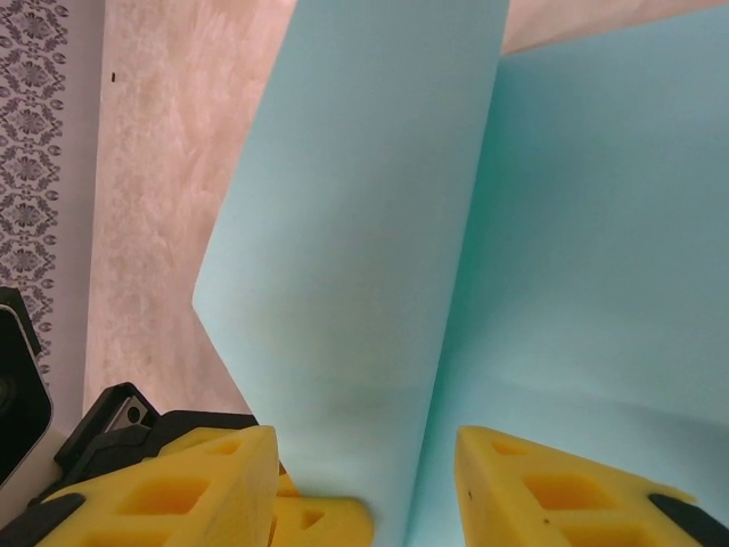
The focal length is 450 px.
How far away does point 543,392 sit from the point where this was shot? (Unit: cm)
Around 12.4 cm.
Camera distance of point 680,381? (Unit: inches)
Roughly 4.0 in from the viewpoint.
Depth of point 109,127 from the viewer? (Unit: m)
Depth: 0.500 m.
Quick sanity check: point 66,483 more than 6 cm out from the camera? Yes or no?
yes
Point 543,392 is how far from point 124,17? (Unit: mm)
About 552 mm, straight-line.
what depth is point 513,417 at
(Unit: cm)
13.0 cm from the camera.
